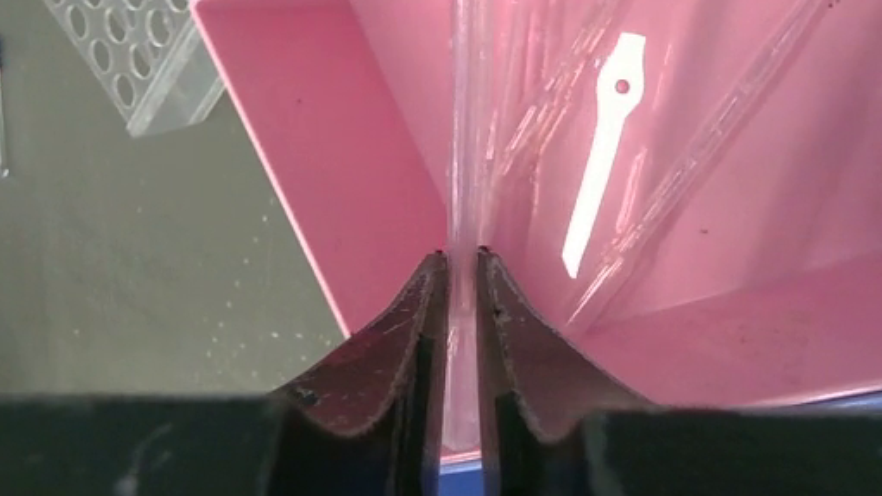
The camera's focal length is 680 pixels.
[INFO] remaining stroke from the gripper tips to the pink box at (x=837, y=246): 0.026m.
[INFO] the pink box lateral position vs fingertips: Right by 0.105m.
